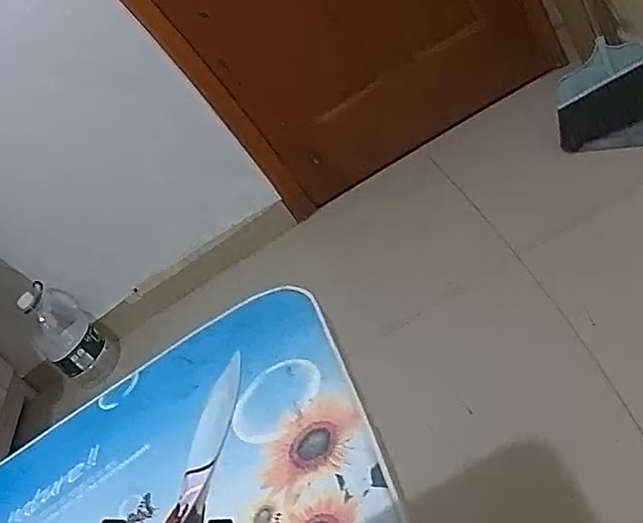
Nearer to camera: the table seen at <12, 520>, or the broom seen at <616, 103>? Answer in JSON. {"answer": "table"}
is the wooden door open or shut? the door is shut.
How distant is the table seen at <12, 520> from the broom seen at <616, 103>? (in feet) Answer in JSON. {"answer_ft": 4.3}
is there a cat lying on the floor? no, there's no cat.
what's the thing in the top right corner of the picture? it's a broom with dark bristles.
